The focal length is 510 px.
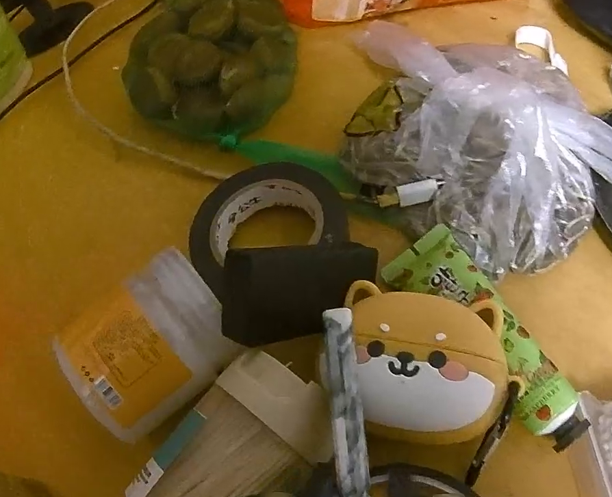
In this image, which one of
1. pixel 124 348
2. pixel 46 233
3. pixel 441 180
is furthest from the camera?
pixel 46 233

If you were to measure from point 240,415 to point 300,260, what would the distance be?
0.059m

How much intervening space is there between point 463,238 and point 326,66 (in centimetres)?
16.4

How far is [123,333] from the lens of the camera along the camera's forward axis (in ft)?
0.560

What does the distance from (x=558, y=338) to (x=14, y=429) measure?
0.260m

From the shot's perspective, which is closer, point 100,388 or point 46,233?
point 100,388

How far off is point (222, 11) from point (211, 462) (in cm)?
25.0

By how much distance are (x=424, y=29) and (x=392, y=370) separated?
0.274 meters

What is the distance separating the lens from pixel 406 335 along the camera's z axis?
16.6 cm

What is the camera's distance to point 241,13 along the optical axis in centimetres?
29.1

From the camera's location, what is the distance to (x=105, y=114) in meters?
0.322

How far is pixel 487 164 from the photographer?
0.214 meters

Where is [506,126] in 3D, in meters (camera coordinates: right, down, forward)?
(0.085, -0.056, 0.209)

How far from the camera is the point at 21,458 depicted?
0.667 ft

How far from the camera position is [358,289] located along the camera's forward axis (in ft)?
0.642

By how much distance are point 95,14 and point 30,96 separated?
11.5cm

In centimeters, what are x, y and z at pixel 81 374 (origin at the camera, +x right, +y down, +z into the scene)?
(-8.0, 4.0, 16.4)

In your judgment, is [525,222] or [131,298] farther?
[525,222]

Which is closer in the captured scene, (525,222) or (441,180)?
(525,222)

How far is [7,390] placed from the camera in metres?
0.223

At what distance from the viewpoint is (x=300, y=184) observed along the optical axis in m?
0.237

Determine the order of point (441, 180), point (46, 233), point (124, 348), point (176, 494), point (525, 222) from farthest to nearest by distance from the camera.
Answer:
point (46, 233) → point (441, 180) → point (525, 222) → point (124, 348) → point (176, 494)

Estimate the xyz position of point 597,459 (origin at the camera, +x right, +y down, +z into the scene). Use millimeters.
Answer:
(113, 78, 163)
